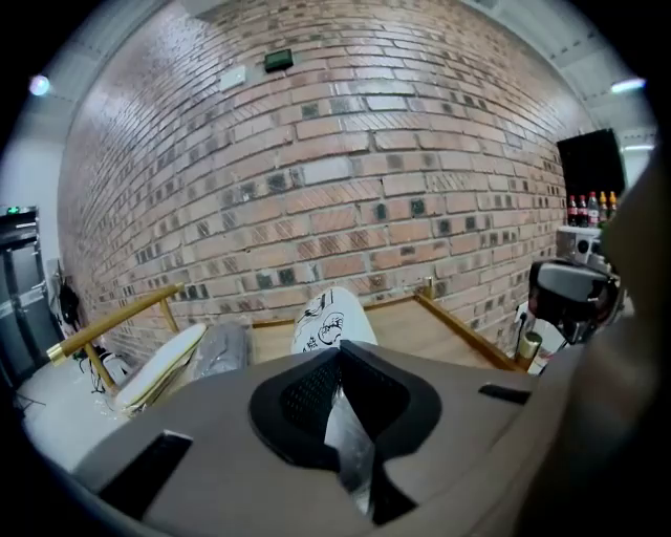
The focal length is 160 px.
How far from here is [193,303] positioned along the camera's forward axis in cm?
42.3

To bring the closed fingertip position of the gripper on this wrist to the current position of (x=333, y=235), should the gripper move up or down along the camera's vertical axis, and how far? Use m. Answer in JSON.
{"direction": "up", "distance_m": 0.129}

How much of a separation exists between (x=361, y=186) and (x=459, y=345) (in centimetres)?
37.4

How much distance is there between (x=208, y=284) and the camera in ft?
1.34

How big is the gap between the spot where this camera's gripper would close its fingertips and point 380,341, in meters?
0.17

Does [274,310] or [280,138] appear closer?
[280,138]

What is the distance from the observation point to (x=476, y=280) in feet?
1.34

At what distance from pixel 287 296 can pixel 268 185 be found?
11.58 inches

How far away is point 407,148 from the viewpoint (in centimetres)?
33.0

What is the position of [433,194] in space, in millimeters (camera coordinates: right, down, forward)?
(257, -189, 358)

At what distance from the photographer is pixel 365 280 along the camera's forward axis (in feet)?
1.34

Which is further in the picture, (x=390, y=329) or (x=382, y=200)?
(x=382, y=200)

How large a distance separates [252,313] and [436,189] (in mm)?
626

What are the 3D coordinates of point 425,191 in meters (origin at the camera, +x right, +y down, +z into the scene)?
(0.231, -0.194, 0.356)

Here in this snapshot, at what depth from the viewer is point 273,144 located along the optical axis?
0.32 meters

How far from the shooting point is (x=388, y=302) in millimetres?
337

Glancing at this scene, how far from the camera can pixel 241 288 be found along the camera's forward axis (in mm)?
412

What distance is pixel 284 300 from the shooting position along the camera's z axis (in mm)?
419

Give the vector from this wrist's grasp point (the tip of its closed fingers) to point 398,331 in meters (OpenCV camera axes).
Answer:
(0.101, 0.062, 0.142)

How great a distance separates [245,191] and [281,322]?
0.34m

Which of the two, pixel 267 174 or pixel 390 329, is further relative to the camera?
pixel 267 174

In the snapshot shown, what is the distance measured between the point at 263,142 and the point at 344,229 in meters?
0.31

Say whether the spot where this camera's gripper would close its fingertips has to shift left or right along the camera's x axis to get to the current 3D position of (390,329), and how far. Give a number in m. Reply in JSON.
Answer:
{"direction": "right", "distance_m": 0.090}

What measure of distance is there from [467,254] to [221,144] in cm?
77.7

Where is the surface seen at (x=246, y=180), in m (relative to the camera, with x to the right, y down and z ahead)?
(-0.229, -0.219, 0.344)
